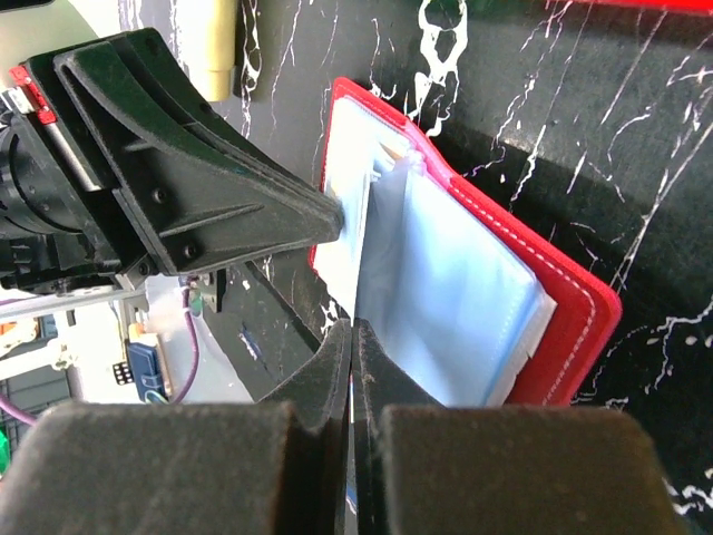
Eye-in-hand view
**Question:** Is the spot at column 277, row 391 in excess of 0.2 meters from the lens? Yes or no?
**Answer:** No

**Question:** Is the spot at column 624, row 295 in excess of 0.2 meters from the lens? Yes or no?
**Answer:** No

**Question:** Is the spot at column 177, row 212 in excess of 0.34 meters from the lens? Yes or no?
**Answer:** No

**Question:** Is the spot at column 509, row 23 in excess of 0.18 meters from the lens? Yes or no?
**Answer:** No

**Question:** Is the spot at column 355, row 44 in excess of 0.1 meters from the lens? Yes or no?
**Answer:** Yes

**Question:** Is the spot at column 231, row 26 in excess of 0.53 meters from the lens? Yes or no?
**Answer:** No

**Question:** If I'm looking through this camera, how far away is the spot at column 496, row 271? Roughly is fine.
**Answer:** 0.12 meters

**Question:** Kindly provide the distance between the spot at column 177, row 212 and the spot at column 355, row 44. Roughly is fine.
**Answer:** 0.11 meters

